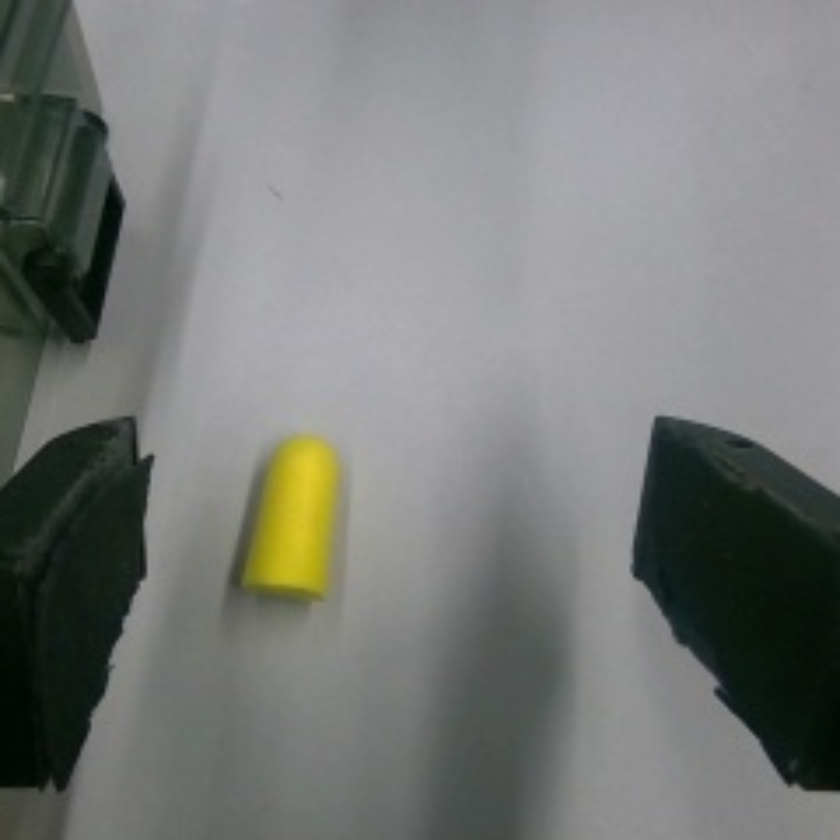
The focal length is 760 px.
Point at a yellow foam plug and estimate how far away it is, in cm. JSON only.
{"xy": [285, 568], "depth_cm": 10.8}
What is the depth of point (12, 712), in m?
0.07
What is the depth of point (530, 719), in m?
0.12
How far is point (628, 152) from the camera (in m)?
0.15
